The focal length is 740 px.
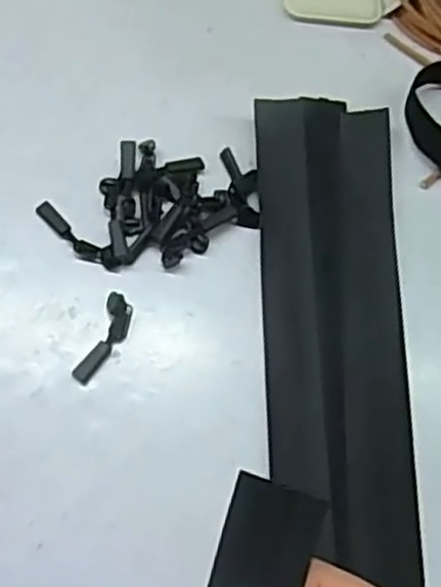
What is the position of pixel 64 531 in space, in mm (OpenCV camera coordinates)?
(-77, 115, 374)

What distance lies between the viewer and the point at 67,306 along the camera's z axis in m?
0.411

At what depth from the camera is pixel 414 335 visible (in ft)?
1.439

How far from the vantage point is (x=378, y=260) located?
444 millimetres

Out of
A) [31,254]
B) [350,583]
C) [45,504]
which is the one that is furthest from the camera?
[31,254]

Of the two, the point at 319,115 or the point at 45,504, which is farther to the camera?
the point at 319,115

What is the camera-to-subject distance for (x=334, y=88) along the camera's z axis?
483 mm

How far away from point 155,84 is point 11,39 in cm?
10.3

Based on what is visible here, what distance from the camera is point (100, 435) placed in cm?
39.3

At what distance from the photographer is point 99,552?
37.6cm

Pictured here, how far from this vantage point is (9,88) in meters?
0.453

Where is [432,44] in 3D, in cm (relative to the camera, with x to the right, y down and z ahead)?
(14.3, -17.0, 50.1)

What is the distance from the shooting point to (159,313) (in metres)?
0.420

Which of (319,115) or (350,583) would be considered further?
(319,115)

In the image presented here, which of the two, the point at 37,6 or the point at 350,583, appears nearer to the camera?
the point at 350,583

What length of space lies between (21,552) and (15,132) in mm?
239

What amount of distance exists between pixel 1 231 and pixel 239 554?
0.235 metres

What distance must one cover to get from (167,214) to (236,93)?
0.342 feet

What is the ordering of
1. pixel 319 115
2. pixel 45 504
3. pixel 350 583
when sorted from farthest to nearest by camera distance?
pixel 319 115 > pixel 45 504 > pixel 350 583

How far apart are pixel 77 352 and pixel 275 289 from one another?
118 millimetres

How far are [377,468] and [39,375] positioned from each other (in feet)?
0.597

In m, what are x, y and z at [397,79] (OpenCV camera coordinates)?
(0.117, -0.142, 0.489)

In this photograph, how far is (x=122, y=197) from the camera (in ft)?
1.408
